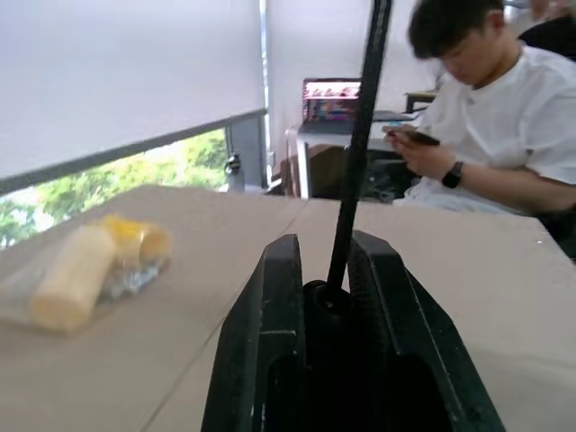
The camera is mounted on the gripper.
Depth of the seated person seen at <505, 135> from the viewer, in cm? 82.5 cm.
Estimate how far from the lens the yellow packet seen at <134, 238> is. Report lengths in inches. 16.5 in.
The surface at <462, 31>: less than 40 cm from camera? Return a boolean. False
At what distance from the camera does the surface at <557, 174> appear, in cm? 75.9 cm.
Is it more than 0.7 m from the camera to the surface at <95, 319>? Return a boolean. False
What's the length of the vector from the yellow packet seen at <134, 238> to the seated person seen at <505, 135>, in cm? 83.0 cm.
